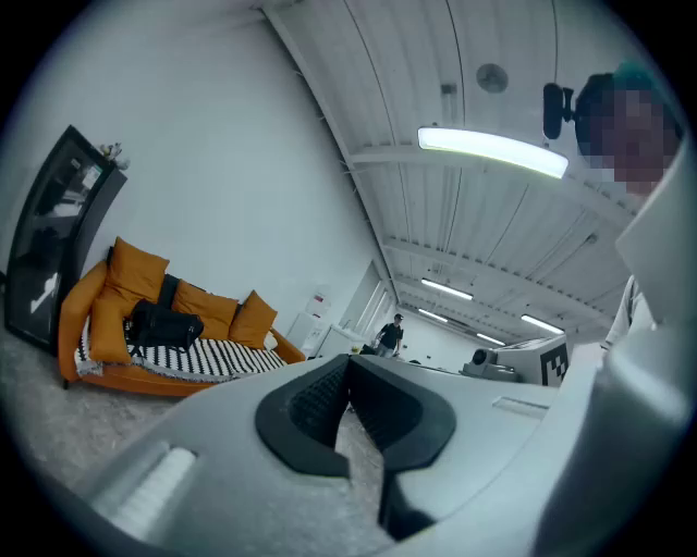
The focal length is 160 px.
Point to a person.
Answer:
[390,332]

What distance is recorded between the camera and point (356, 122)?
4.748 ft

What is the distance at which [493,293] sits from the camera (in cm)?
298.8

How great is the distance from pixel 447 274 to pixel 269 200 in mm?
3726

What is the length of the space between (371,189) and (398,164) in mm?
669

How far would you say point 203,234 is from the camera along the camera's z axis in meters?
1.027

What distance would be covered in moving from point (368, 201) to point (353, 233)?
1.913ft

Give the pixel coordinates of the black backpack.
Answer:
(163, 325)

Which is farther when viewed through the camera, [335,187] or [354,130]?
[335,187]

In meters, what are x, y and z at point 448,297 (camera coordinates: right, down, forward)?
(2.770, 0.627, 4.172)

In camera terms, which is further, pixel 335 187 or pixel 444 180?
pixel 335 187

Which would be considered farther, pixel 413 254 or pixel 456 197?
pixel 413 254

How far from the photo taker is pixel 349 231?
2.613m

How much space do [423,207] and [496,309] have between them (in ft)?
12.187

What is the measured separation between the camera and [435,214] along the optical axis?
7.230ft

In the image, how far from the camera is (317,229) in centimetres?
204.8

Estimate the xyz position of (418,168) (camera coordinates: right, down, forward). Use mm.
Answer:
(825, -1274, 1660)

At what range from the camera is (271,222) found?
150.9cm

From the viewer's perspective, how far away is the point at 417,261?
3650mm
